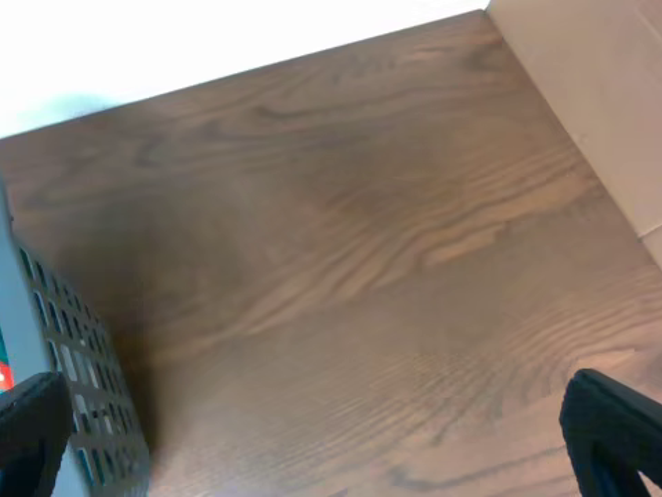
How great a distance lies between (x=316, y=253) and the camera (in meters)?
0.538

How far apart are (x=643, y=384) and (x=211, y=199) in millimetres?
546

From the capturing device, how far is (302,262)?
0.533 meters

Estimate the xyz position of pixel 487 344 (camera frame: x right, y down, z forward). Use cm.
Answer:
(17.8, 10.9, 51.2)

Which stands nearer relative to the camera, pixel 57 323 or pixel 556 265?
pixel 57 323

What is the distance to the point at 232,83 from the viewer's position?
621 mm

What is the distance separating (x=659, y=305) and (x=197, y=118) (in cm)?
62.7

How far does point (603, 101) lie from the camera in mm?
559

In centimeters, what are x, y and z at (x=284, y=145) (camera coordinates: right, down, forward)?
(-6.1, -13.6, 58.9)

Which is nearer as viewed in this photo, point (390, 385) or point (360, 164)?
point (390, 385)

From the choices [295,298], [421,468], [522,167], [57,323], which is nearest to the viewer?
[57,323]

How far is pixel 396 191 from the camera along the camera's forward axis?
57.5cm

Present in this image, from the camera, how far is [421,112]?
2.038 feet

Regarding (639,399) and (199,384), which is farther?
(199,384)

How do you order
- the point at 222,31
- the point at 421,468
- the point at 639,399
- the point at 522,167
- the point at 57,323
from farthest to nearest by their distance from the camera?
1. the point at 522,167
2. the point at 222,31
3. the point at 421,468
4. the point at 57,323
5. the point at 639,399

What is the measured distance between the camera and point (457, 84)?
25.31 inches

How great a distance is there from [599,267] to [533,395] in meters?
0.186

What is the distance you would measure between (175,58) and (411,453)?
546 mm

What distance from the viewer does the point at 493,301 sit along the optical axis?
0.531 metres

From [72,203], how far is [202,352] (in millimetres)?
252

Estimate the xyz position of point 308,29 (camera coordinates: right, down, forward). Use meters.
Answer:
(-0.031, -0.299, 0.608)

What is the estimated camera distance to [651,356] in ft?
1.702

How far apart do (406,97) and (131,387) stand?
1.661 ft
